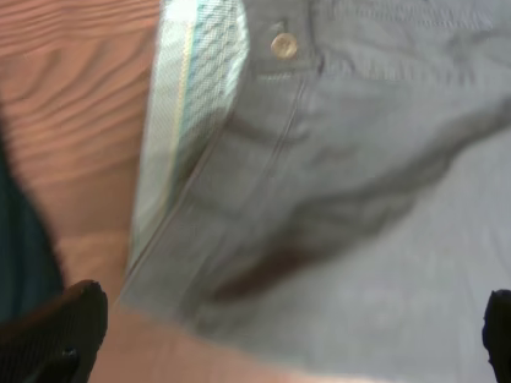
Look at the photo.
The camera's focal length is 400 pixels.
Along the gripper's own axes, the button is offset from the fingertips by 0.8 cm left, 3.0 cm up and 18.5 cm forward.
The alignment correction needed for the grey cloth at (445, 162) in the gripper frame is 10.0 cm right and 4.5 cm down.
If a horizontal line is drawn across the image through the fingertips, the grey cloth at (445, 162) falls above it.
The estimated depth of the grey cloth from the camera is 26.9 cm.
